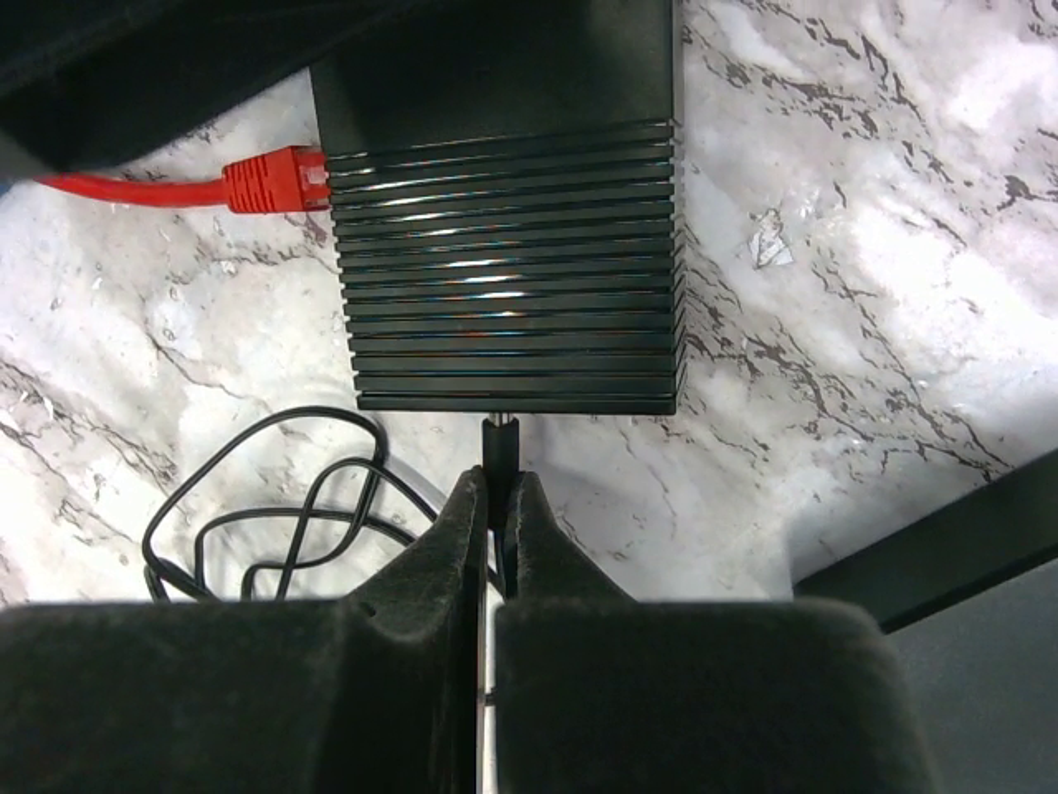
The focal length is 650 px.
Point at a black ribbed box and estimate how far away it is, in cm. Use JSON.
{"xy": [501, 136], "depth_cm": 11.0}
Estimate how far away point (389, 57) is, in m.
0.112
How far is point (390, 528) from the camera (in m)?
0.177
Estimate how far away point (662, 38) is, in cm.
10.0
